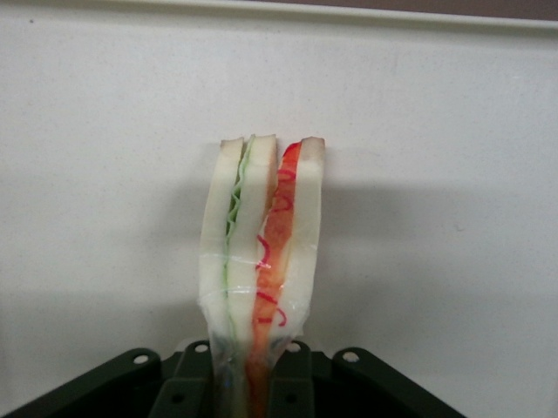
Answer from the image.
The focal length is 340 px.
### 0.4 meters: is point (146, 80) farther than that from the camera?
Nope.

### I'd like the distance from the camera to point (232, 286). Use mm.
About 116 millimeters.

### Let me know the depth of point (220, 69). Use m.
About 0.166 meters.

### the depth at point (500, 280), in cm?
About 19.9 centimeters.

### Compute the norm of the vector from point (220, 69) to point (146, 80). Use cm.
About 3.7 centimeters.

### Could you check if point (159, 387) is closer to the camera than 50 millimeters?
Nope.

